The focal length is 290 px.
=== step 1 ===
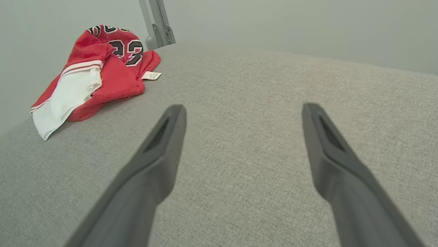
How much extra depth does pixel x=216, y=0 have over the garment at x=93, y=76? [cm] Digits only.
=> 48.0
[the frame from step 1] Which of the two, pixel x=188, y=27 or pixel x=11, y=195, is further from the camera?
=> pixel x=188, y=27
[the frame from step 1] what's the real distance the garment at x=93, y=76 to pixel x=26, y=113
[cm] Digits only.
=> 45.9
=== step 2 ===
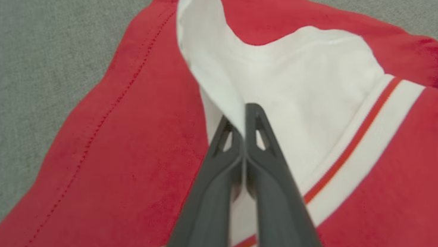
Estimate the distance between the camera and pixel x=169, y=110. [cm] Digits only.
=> 16.9
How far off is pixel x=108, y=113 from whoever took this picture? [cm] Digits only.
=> 16.9
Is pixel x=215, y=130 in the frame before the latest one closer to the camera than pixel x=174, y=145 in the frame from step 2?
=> no
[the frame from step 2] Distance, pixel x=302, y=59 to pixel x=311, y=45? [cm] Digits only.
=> 1.3
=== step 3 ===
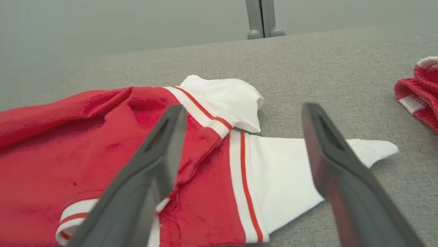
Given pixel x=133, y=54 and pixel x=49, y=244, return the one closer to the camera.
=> pixel x=49, y=244
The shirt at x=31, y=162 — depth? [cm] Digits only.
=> 30.3
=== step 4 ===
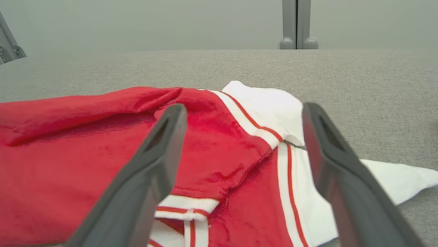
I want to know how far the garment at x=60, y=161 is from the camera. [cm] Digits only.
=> 30.6
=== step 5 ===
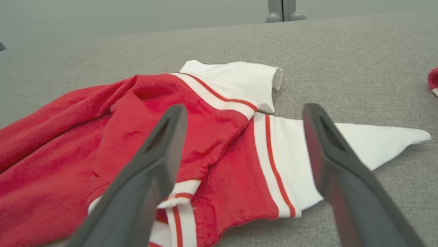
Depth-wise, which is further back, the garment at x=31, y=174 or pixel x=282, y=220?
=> garment at x=31, y=174
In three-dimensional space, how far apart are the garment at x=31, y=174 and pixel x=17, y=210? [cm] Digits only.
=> 3.9
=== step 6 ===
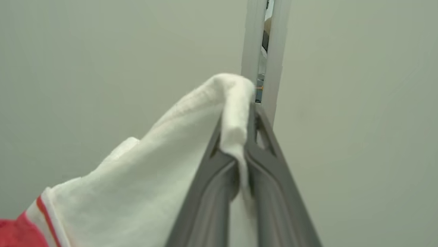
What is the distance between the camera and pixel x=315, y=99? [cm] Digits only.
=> 59.3
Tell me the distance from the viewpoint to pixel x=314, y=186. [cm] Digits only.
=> 63.1
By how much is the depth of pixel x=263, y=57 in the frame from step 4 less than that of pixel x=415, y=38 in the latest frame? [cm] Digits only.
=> 7.4
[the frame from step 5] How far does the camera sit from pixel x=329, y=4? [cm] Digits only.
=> 72.0
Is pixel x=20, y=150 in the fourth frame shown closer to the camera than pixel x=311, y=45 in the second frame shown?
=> no
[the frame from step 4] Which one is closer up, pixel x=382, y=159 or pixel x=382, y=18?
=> pixel x=382, y=159
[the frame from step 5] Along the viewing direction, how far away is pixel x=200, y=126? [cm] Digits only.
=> 25.0
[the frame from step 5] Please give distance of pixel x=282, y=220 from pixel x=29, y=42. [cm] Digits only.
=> 110.7
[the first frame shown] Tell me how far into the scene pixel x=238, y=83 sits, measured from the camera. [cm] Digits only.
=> 44.6
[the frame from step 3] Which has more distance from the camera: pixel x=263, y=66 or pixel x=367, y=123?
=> pixel x=263, y=66
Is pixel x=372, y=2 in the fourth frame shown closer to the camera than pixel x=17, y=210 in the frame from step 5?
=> no
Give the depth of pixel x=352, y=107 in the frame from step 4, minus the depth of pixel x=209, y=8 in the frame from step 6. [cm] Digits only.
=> -27.9
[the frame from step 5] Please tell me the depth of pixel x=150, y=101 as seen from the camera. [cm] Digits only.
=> 28.8
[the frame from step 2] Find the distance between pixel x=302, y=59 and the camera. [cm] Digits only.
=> 16.5
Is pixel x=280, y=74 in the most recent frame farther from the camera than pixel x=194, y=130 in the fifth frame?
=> yes
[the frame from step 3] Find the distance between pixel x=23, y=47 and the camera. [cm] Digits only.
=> 94.7
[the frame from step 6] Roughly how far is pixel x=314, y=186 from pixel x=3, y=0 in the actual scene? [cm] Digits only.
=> 82.4
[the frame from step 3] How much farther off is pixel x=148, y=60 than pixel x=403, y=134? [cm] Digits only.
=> 21.5
